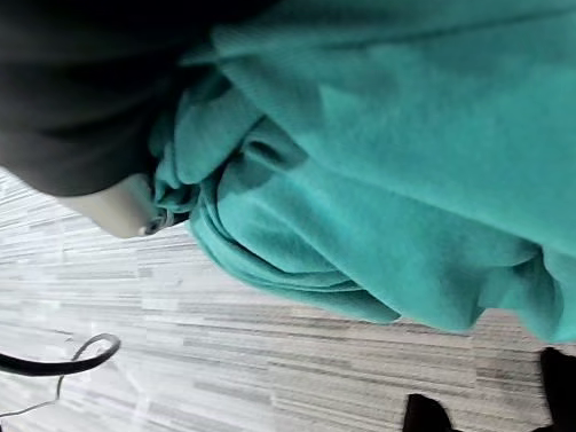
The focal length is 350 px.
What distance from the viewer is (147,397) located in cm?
102.1

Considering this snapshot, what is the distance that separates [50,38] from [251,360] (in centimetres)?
83.7

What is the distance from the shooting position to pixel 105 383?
115.0 centimetres

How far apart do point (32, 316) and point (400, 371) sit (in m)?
1.578

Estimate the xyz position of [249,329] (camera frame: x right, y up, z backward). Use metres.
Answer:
(-0.092, -0.267, -0.817)

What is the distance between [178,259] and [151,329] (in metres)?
0.239

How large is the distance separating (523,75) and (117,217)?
0.154 m

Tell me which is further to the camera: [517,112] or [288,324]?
[288,324]

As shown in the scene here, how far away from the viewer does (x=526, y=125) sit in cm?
9.4

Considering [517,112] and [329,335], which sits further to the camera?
[329,335]

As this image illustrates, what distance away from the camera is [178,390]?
949 mm

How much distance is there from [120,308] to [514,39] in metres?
1.228

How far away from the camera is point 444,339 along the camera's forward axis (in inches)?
22.53

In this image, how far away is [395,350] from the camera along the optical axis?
619mm

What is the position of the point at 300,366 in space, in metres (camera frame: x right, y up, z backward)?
(0.026, -0.317, -0.734)

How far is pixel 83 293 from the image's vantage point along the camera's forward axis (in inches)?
48.91

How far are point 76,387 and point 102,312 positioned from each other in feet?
1.166

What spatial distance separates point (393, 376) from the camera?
24.43 inches

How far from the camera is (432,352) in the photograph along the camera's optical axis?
0.581m

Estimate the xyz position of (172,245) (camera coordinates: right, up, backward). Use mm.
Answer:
(-326, -84, -972)

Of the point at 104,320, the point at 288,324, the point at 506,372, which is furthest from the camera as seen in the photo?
the point at 104,320

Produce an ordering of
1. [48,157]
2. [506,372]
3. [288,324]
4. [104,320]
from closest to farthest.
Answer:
[48,157] → [506,372] → [288,324] → [104,320]

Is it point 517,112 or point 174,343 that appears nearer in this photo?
point 517,112
